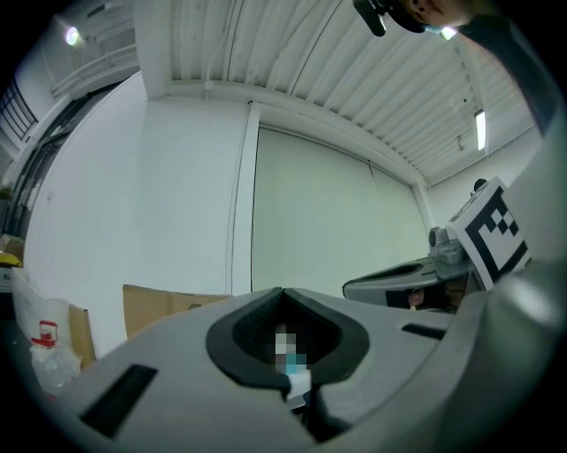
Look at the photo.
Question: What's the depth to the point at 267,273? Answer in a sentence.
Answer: The point at 267,273 sits about 0.89 meters away.

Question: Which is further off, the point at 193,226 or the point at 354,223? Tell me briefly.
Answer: the point at 354,223

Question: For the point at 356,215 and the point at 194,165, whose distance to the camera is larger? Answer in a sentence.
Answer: The point at 356,215 sits farther back.

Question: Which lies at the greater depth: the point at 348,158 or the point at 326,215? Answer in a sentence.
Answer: The point at 348,158 is deeper.

